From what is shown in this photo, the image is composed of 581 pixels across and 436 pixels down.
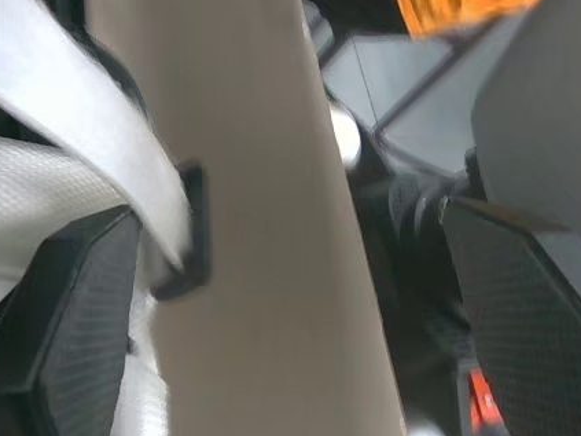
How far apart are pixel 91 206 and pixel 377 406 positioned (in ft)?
0.44

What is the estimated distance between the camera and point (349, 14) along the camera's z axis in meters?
0.91

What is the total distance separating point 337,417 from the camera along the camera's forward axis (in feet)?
0.60

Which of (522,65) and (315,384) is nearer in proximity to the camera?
(315,384)

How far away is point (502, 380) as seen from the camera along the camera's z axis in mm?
87

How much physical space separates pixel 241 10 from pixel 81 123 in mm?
167

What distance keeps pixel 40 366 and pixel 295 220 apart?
150mm

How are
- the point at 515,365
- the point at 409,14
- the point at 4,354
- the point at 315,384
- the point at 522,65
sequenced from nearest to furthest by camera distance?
the point at 4,354, the point at 515,365, the point at 315,384, the point at 522,65, the point at 409,14

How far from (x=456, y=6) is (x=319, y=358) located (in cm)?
84.5

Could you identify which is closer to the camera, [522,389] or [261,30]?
[522,389]

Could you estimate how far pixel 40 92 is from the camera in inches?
3.26

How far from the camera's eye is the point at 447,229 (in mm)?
110

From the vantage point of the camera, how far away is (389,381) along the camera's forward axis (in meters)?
0.20

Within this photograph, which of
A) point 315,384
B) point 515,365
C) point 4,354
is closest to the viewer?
point 4,354

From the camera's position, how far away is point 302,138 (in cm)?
22.5

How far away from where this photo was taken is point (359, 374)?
0.637ft

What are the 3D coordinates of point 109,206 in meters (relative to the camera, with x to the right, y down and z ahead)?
(-0.034, -0.002, 0.100)

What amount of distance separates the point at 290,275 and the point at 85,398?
127 mm

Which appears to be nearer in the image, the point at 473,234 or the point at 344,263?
the point at 473,234

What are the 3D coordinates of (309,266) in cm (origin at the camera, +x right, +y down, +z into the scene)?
(0.7, 1.7, 20.1)

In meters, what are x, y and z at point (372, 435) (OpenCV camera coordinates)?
(0.028, 0.073, 0.188)

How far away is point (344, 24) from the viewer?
36.37 inches

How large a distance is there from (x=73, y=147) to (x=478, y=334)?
7.5 centimetres
